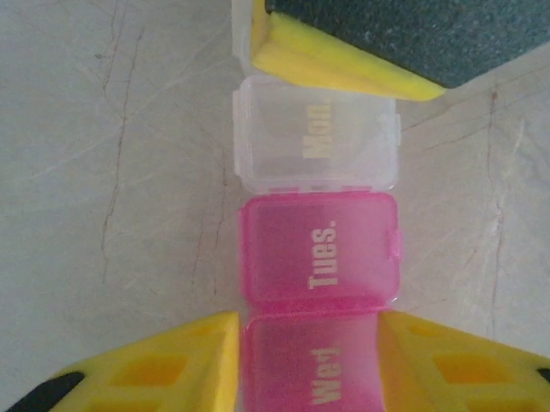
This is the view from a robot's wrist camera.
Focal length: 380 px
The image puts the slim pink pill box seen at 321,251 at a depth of 4 inches.
